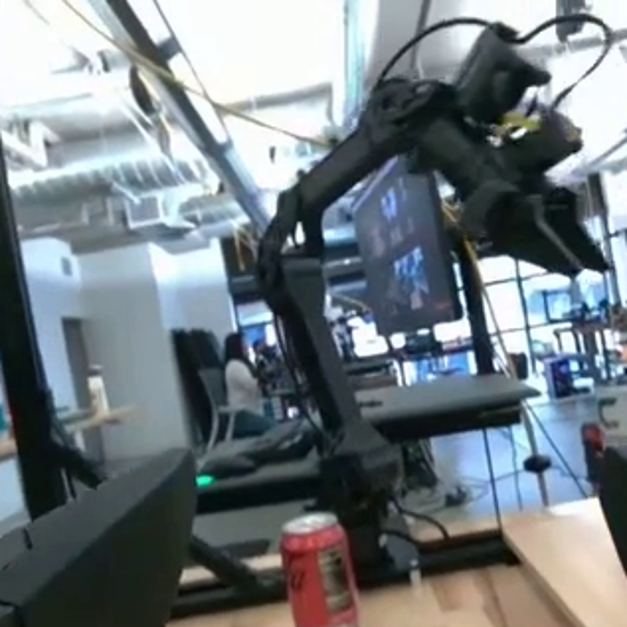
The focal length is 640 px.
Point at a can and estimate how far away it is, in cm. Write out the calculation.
Pixel: (321, 592)
Edges: (284, 578), (351, 567)
Size in pixels = sqrt((351 - 284)**2 + (578 - 567)**2) = 68 px
True size ~ 6.3 cm
Distance from the camera = focal length * true size / size in pixels = 640 * 6.3 / 68 = 59.3 cm
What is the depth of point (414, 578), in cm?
74.6
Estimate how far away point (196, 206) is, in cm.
526.1
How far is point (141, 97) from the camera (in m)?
3.950
